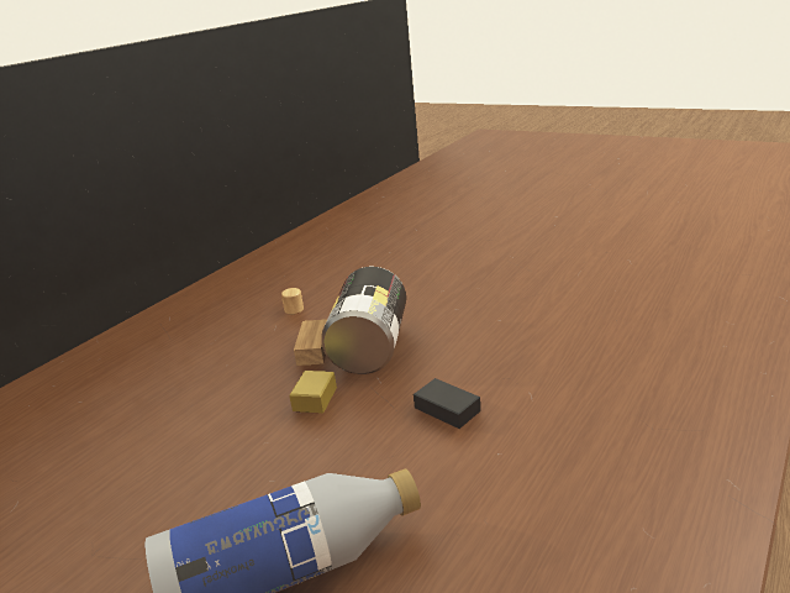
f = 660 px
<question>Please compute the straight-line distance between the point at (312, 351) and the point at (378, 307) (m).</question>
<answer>0.091</answer>
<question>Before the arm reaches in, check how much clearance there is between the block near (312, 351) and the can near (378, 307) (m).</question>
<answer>0.011</answer>
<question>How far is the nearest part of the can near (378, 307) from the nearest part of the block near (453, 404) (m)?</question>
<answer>0.054</answer>
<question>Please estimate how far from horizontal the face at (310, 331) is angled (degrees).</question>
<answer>0</answer>
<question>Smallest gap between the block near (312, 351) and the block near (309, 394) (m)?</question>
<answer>0.042</answer>
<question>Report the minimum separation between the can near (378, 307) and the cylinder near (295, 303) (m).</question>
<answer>0.074</answer>
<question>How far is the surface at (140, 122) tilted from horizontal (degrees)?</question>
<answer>90</answer>
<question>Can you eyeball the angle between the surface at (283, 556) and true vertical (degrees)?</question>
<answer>24</answer>
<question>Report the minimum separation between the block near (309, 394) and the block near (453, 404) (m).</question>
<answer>0.084</answer>
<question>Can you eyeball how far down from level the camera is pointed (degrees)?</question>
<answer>27</answer>
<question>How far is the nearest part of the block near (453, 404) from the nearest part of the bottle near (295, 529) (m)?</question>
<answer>0.099</answer>
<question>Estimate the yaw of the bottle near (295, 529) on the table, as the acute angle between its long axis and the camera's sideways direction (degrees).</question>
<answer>23</answer>
